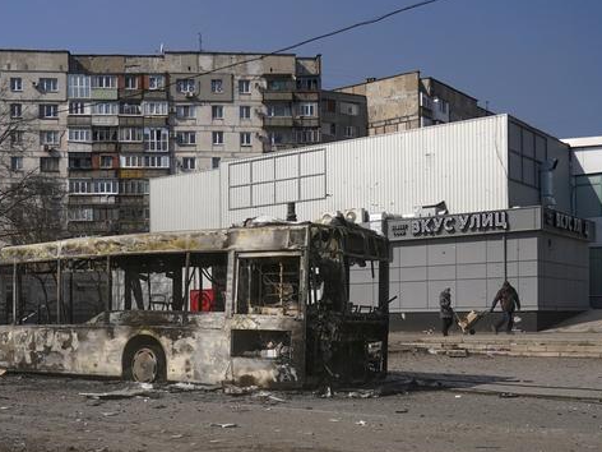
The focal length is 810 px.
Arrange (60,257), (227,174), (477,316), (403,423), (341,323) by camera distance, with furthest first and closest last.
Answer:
(227,174)
(477,316)
(60,257)
(341,323)
(403,423)

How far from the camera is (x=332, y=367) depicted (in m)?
13.4

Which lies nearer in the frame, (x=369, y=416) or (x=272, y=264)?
(x=369, y=416)

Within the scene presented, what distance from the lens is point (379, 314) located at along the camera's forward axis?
1464 centimetres

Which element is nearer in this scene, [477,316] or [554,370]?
[554,370]

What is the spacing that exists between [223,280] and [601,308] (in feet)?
96.0

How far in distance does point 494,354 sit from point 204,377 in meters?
10.8

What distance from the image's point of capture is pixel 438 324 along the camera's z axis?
32535 mm

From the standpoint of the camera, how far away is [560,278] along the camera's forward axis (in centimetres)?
3218

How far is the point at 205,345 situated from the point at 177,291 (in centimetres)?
126

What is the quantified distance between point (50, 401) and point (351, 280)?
541 cm

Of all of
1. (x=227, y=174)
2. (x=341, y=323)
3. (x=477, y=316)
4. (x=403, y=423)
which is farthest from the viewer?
(x=227, y=174)

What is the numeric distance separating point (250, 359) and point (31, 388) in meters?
4.17

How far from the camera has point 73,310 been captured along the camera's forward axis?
15857 millimetres

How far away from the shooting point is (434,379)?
16.0m

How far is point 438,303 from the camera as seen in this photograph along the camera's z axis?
32.4 metres

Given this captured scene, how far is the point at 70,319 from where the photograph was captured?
15.8 meters

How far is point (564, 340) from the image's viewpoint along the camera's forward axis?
2265 centimetres

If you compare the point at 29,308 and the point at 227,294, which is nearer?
the point at 227,294

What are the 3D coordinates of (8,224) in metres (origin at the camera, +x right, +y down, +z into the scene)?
(-13.91, -0.09, 38.72)

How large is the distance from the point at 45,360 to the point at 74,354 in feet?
2.95

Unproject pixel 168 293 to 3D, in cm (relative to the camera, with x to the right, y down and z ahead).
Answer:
(-239, 121, 1471)

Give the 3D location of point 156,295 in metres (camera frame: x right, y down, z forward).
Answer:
(-2.64, 1.27, 14.82)
